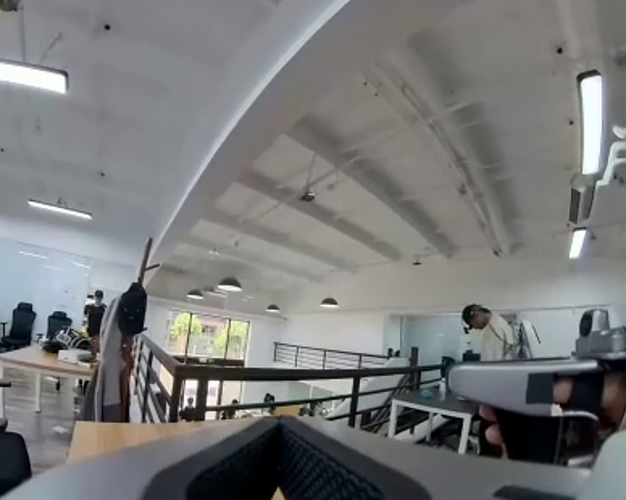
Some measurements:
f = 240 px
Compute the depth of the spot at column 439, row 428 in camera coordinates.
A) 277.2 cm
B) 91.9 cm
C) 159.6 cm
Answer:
A) 277.2 cm
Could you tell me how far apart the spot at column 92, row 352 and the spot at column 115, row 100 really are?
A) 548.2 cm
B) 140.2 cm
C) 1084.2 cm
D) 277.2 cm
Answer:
D) 277.2 cm
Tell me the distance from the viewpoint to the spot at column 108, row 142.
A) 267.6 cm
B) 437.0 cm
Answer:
A) 267.6 cm
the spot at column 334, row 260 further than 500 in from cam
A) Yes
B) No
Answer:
B) No
